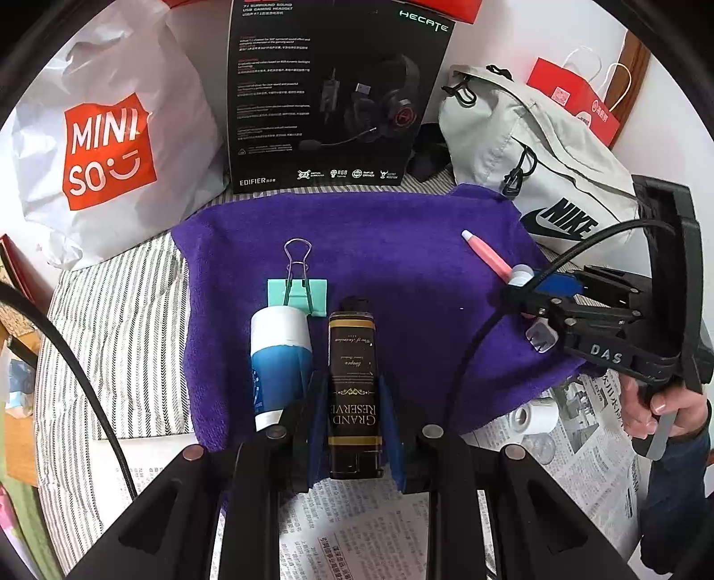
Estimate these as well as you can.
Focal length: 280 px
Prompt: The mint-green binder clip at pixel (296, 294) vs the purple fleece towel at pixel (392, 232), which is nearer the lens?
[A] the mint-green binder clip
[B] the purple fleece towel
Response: [A] the mint-green binder clip

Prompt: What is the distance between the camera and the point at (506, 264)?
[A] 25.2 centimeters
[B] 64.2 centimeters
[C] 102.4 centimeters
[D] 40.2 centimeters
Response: [A] 25.2 centimeters

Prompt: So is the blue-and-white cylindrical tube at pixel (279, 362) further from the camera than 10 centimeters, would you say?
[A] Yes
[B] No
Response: [A] Yes

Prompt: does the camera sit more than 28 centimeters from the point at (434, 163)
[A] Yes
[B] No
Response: [A] Yes

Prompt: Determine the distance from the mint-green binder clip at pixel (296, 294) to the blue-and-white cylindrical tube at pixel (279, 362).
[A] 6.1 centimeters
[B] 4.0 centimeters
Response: [A] 6.1 centimeters

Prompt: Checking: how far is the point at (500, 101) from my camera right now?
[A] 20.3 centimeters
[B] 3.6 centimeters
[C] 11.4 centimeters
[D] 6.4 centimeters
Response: [A] 20.3 centimeters

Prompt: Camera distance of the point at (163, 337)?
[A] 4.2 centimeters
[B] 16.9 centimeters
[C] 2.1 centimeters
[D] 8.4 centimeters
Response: [B] 16.9 centimeters

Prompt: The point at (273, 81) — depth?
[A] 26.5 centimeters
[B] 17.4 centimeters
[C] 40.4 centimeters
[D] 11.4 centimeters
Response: [B] 17.4 centimeters

